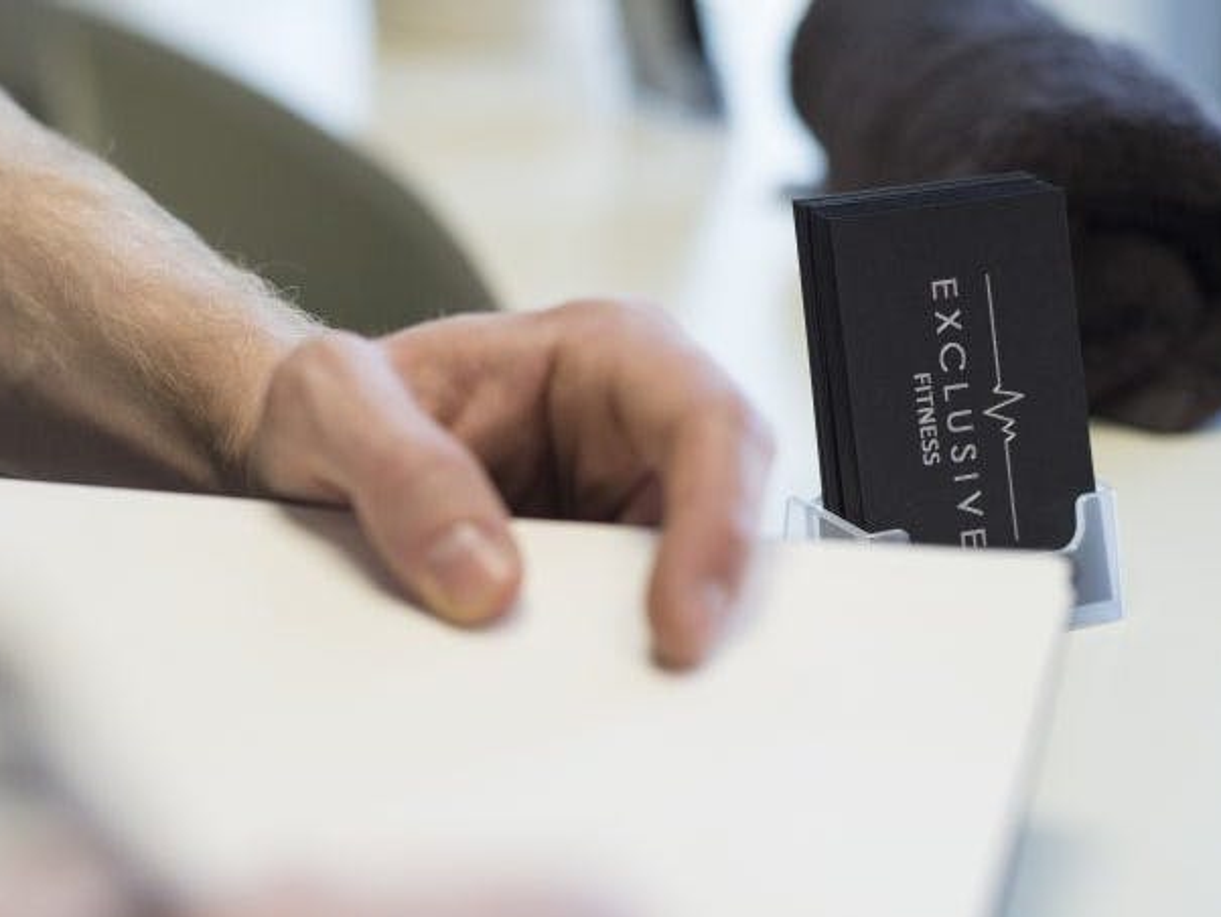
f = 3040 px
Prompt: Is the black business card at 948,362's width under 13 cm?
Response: yes

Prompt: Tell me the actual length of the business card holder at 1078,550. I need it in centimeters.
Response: 7.2

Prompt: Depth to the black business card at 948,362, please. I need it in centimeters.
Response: 62.3

